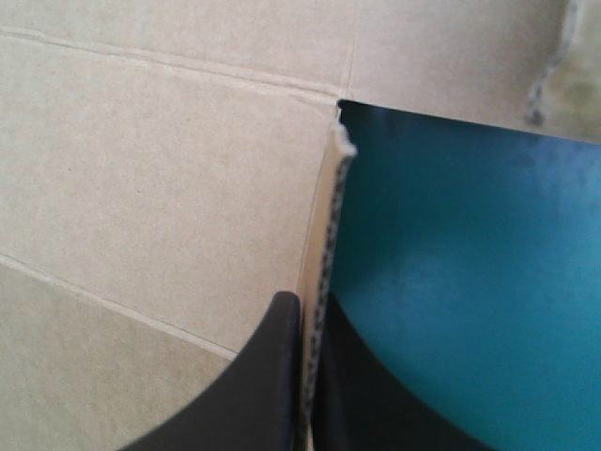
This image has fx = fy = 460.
depth diff the spot at pixel [241, 199] - the spot at pixel [565, 86]:
1.9 inches.
depth diff the spot at pixel [39, 258] - the box floor @ [161, 169]:
1.4 inches.
depth diff the spot at pixel [161, 318] - the spot at pixel [519, 106]:
2.7 inches.
camera depth of the spot at pixel [81, 399]:
10.0 inches.
the spot at pixel [142, 285] depth from viewpoint:
8.8 inches.
